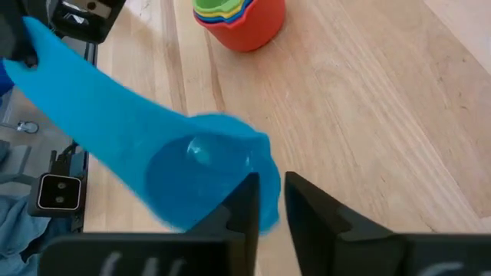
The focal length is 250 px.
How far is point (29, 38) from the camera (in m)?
0.096
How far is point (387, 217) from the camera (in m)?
0.155
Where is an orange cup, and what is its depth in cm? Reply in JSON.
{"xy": [246, 34], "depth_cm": 22.4}
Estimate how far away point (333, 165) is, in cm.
18.2
